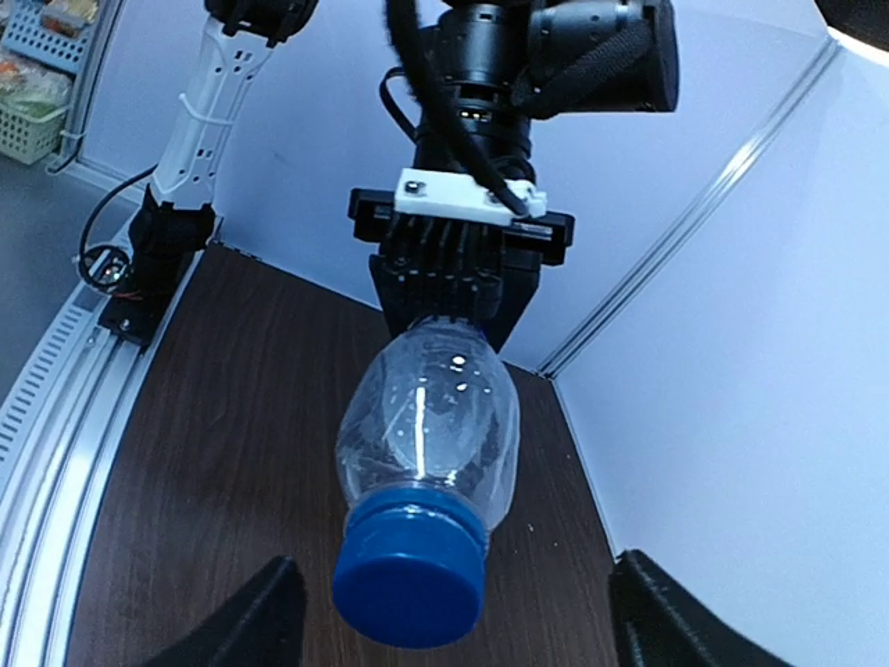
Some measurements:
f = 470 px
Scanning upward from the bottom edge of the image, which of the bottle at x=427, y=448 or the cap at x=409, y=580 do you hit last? the bottle
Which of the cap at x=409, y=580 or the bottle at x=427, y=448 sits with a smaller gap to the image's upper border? the bottle
